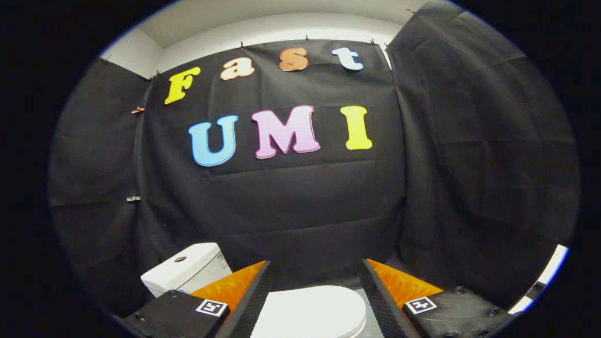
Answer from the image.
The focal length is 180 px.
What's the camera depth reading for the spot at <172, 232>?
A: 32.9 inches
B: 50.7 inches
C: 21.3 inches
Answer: A
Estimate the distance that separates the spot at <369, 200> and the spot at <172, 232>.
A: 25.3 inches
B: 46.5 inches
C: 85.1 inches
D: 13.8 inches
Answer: B
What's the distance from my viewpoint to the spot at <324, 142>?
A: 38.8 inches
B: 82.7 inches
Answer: A
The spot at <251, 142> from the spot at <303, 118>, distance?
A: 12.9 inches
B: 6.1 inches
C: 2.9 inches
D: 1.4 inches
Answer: A
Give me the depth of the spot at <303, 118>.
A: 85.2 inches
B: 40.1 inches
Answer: B
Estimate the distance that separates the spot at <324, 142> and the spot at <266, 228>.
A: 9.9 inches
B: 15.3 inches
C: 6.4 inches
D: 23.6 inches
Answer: D
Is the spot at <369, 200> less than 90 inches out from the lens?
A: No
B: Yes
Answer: B
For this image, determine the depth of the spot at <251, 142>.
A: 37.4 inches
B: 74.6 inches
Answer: A
